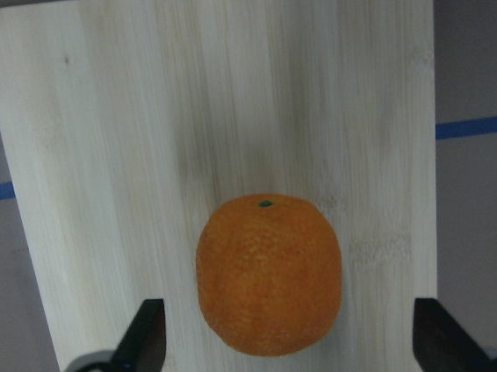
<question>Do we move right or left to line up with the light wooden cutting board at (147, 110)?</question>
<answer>left</answer>
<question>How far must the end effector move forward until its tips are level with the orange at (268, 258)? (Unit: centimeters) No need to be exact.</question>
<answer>2</answer>
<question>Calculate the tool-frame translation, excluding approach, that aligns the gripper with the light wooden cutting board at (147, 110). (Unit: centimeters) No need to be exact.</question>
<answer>left by 7, then up by 8</answer>
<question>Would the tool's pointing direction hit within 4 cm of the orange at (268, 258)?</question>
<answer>Yes.</answer>
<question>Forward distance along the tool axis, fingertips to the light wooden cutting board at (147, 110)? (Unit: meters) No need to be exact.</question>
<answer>0.07</answer>
